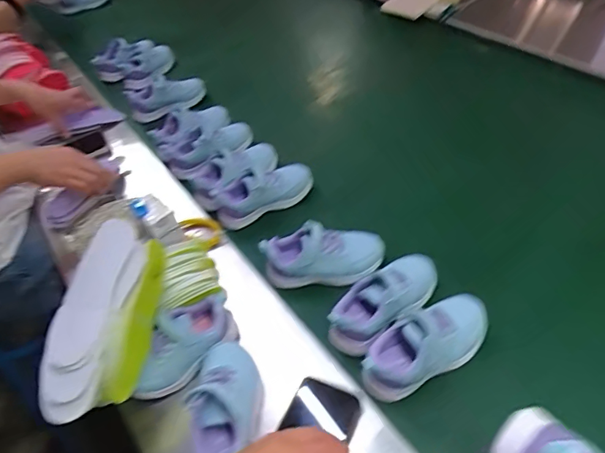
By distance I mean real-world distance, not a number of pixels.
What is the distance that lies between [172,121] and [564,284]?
2.589ft

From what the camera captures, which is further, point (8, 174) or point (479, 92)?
point (479, 92)

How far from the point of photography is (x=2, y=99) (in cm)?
98.1

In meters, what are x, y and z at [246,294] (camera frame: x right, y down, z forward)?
(-0.088, 0.107, 0.739)

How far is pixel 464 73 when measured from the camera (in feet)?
4.565

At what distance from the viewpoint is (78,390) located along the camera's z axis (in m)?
0.481

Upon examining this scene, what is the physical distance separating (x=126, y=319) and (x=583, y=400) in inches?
26.21

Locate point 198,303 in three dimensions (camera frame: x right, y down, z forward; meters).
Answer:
(-0.135, 0.100, 0.612)

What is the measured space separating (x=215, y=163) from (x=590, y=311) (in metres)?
0.660

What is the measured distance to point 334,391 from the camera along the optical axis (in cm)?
56.2

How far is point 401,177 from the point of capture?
158.5 centimetres

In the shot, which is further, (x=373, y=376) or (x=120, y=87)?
(x=120, y=87)

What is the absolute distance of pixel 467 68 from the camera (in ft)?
4.537

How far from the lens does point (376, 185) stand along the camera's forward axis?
1524 millimetres

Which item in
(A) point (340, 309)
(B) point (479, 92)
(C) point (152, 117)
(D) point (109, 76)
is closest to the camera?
(A) point (340, 309)

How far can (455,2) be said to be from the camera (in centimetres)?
123.4

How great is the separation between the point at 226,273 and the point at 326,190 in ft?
2.801

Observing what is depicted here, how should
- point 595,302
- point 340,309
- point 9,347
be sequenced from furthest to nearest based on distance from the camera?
point 9,347
point 595,302
point 340,309

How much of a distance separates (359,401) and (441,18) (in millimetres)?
1086

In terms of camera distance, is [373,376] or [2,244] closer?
[373,376]

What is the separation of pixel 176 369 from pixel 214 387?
7.9 cm

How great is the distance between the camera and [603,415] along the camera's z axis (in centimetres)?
69.9

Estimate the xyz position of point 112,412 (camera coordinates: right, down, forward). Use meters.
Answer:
(-0.479, 0.470, 1.193)
